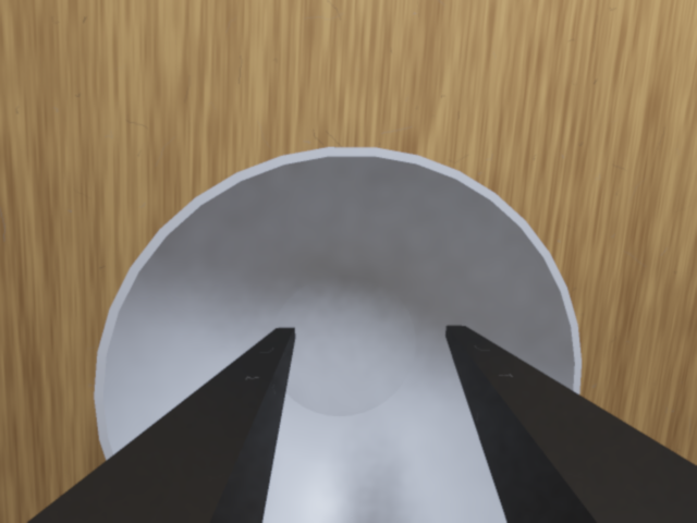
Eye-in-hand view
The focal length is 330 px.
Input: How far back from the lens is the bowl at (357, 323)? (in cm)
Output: 17.7
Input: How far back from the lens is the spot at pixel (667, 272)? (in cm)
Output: 19.7
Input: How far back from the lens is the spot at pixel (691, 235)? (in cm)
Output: 19.6
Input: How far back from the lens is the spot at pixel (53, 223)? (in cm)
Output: 15.9
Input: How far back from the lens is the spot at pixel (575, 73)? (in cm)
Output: 17.7
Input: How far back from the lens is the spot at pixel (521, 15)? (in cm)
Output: 17.1
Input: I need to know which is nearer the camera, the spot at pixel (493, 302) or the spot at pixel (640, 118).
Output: spot at pixel (493, 302)
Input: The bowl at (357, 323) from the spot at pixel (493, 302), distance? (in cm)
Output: 6.9
